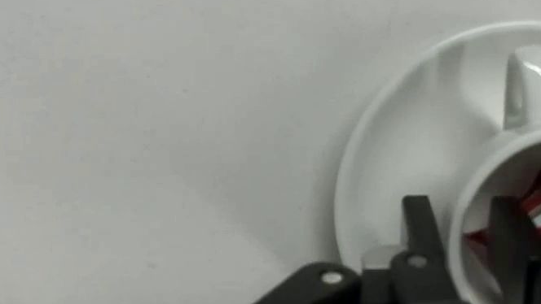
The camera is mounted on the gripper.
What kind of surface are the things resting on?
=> A plain, pale surface
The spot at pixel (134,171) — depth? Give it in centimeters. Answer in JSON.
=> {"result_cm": 20.9}
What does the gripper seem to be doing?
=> Gripping the cup's rim
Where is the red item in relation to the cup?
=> The red item is inside the white cup.
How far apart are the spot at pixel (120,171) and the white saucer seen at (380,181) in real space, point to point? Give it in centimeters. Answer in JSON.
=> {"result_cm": 8.7}
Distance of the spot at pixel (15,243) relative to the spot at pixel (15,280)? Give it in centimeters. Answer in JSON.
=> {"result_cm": 1.3}
